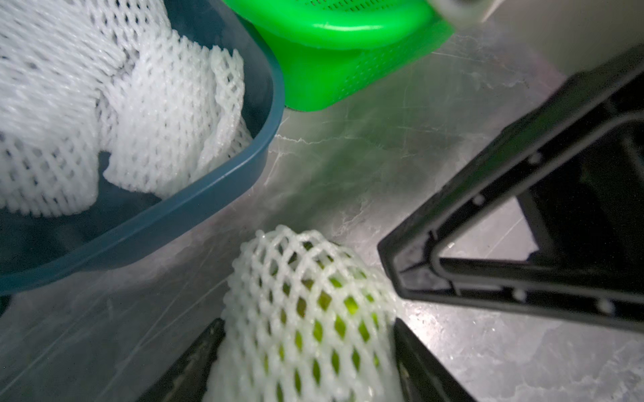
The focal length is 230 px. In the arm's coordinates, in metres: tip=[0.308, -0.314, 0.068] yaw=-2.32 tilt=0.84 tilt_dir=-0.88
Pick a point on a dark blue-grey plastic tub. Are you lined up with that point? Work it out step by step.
Dark blue-grey plastic tub: at (106, 238)
Going straight down, the gripper lands at: (311, 329)
Gap right in the image ≈ -0.079 m
Gap up in the image ≈ 0.033 m
Image right, in the arm's axes = (cos(yaw), sin(yaw)) = (cos(-2.32), sin(-2.32)) = (-0.681, -0.732)
Image up, in the arm's axes = (-sin(yaw), cos(yaw)) = (0.732, -0.681)
Move = gap right × image right + gap up × image up = -0.079 × (-0.681, -0.732) + 0.033 × (0.732, -0.681) = (0.078, 0.035) m
Goal = tip + move = (0.308, -0.314) + (0.078, 0.035) = (0.386, -0.279) m
Distance to move = √(0.078² + 0.035²) = 0.085 m
Lined up (within 0.02 m)? 0.085 ≥ 0.02, so no
